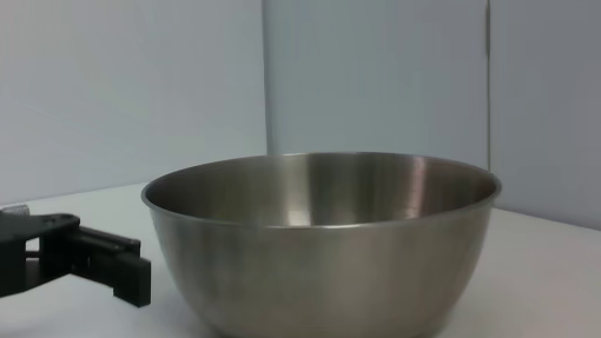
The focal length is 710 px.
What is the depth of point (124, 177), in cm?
91.6
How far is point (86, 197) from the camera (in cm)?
87.2
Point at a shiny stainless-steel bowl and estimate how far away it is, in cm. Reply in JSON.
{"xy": [298, 253], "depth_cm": 35.4}
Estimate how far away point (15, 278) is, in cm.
32.9
